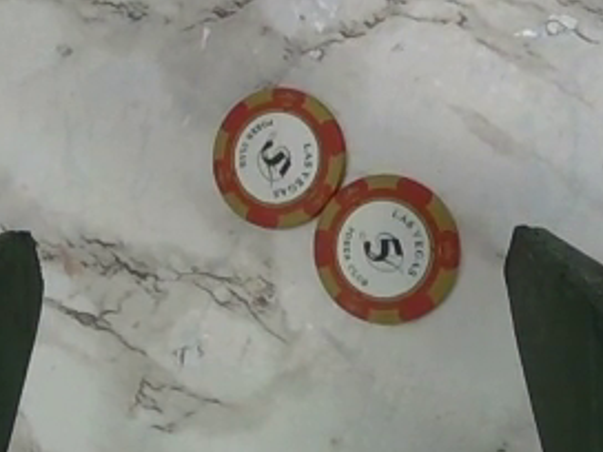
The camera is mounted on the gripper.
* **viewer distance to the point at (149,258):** 0.265 metres
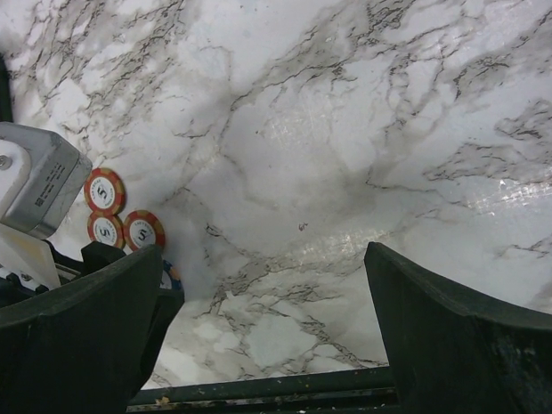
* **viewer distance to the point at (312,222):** 0.226 metres
